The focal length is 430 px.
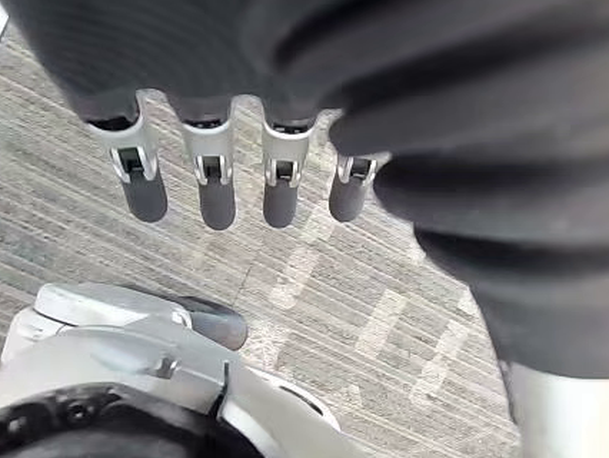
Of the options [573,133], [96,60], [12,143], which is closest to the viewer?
[573,133]

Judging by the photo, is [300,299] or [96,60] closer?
[96,60]

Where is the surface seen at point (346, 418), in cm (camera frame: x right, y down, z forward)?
(6.5, 29.1, 64.3)

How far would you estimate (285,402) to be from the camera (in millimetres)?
107

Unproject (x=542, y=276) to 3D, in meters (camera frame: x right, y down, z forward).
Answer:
(0.033, 0.007, 0.060)

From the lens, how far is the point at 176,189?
0.60m

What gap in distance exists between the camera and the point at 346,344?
638 millimetres

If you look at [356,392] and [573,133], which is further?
[356,392]

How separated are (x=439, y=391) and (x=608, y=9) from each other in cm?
69.4

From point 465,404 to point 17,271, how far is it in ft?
2.20

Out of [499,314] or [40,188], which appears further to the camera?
[40,188]

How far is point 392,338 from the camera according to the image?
64.5 centimetres

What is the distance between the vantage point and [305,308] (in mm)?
629

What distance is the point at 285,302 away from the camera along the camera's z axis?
0.63 meters

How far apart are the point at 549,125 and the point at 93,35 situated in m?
0.07

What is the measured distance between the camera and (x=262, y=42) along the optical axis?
0.211 feet

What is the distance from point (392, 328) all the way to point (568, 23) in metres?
0.63

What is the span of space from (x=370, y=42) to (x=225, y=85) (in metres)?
0.03

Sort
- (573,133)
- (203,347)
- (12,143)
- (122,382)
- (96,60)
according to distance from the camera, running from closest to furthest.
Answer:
(573,133) < (96,60) < (122,382) < (203,347) < (12,143)

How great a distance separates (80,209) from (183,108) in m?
0.53

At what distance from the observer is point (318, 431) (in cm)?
10.5

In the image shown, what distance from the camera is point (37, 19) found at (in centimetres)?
7.2

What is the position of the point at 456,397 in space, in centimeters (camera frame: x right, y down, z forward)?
(23.9, 26.4, 65.8)
